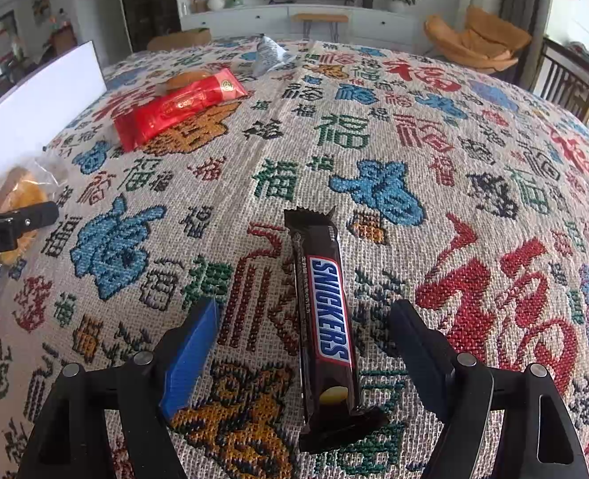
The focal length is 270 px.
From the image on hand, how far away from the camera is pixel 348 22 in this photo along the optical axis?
193.1 centimetres

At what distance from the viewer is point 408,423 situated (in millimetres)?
88

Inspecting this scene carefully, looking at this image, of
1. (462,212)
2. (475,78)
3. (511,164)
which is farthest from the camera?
(475,78)

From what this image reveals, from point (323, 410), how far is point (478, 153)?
24.1 cm

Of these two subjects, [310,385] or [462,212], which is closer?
[310,385]

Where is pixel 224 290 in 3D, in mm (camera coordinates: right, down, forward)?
(-34, 25, 129)

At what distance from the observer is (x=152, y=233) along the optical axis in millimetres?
152

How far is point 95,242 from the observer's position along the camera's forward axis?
149 mm

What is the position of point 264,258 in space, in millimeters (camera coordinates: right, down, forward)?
(-15, 10, 141)

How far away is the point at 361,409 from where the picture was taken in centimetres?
8.0

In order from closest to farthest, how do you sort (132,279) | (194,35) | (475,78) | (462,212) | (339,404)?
(339,404)
(132,279)
(462,212)
(475,78)
(194,35)

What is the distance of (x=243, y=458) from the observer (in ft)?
0.272

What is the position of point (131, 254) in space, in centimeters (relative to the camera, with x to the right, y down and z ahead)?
(-9.7, 0.9, 14.4)

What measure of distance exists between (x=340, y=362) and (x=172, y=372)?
0.056 metres

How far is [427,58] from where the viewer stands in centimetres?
38.4

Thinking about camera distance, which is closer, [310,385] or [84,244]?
[310,385]

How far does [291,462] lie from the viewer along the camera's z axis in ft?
0.268

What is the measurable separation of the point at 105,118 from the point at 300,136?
0.266m

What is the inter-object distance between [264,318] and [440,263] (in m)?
0.097

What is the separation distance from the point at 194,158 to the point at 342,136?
0.118 m

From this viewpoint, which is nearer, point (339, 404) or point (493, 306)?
point (339, 404)

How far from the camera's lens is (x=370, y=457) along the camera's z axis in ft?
0.266

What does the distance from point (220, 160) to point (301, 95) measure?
126mm
